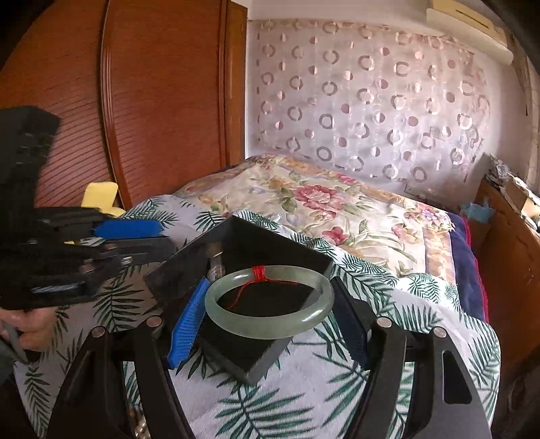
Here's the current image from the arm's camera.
how far is it the floral quilt at (336, 202) to the reddish wooden wardrobe at (152, 101)
Measure in centimetres. -> 100.0 centimeters
How much distance separates the camera from the floral quilt at (336, 202)? Measure in centimetres. -> 96.5 centimeters
I'd like to know how much farther the surface at (269, 168) is than the surface at (331, 383) from where the camera is. Measure in centimetres. -> 105.7 centimeters
